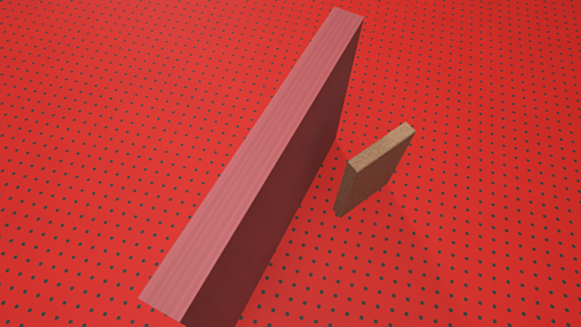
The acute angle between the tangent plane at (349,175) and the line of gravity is 0 degrees.
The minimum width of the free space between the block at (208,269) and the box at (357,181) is 2.7 cm.
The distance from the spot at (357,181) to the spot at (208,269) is 14.1 cm.
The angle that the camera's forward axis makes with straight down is 29 degrees.
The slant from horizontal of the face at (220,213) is 0 degrees.
